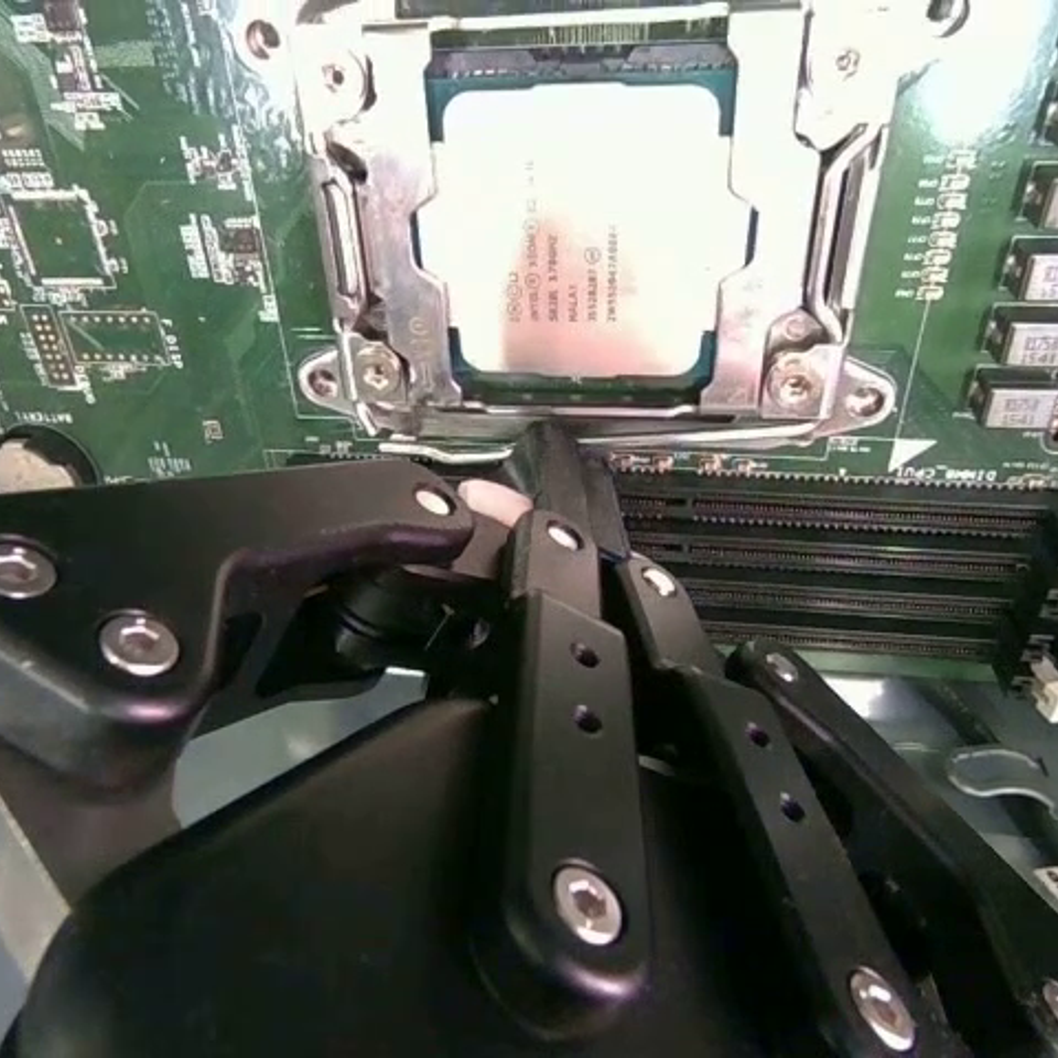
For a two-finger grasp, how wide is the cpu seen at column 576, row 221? about 1.9 inches
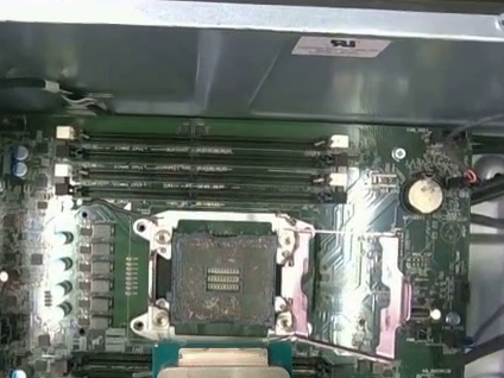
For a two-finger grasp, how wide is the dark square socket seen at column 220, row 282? about 2.3 inches
